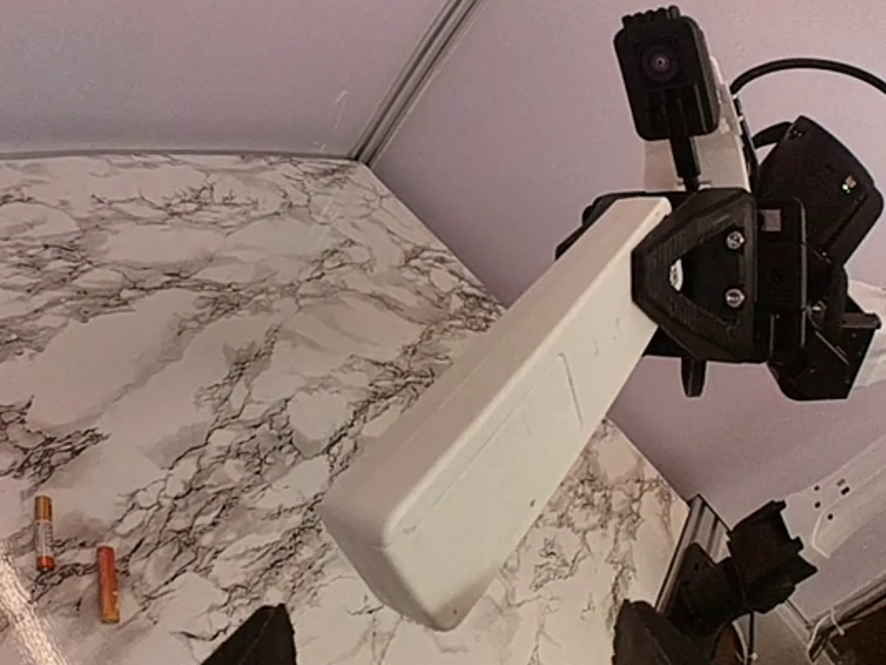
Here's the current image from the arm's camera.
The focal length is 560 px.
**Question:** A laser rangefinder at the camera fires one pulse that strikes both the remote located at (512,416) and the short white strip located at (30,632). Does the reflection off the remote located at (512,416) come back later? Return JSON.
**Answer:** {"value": "no"}

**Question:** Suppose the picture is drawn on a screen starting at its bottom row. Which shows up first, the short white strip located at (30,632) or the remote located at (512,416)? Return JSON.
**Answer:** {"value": "the short white strip"}

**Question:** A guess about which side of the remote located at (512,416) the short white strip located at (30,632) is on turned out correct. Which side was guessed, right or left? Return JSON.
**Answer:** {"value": "left"}

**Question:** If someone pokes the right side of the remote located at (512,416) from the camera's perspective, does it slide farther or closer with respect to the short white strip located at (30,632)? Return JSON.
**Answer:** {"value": "closer"}

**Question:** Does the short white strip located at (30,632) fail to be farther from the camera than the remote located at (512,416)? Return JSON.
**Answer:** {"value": "no"}

